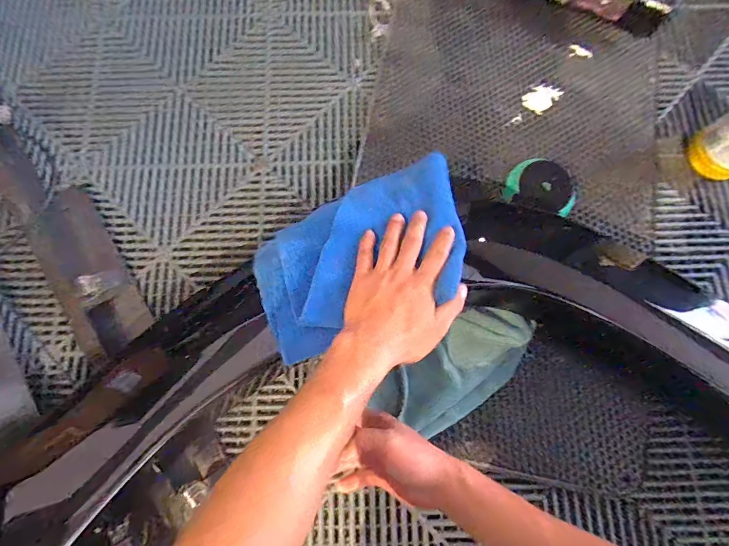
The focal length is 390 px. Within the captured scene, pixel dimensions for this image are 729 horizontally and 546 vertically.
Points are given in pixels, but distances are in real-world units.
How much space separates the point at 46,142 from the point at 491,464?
2.588 ft

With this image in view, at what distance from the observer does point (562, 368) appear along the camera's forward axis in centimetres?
50.9

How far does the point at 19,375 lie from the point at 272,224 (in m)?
0.381

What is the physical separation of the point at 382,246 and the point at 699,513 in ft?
1.692

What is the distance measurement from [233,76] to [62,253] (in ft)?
1.232

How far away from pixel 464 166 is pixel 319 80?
0.279m

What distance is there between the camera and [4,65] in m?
0.626

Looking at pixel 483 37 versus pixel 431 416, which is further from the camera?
pixel 483 37

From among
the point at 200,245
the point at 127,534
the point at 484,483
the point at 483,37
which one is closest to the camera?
the point at 484,483

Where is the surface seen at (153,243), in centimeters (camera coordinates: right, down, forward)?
(-31.0, -4.3, 57.0)

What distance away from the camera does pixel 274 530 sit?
28.1 cm

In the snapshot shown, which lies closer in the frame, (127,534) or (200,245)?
(127,534)

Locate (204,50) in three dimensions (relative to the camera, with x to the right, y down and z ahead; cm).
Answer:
(-26.6, -37.1, 64.6)

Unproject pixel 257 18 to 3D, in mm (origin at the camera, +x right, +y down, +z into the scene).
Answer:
(-181, -434, 661)

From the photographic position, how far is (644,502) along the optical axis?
48.2cm

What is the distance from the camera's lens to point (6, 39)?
638mm

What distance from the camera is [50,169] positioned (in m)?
0.585

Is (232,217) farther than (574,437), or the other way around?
(232,217)

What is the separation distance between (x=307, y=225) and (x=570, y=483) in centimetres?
45.8

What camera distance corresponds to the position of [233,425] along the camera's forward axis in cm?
51.2

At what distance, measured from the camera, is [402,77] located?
2.052 ft

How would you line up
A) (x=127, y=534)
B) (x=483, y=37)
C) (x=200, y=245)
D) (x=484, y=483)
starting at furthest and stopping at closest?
(x=483, y=37)
(x=200, y=245)
(x=127, y=534)
(x=484, y=483)

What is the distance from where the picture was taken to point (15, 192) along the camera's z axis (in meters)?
0.570
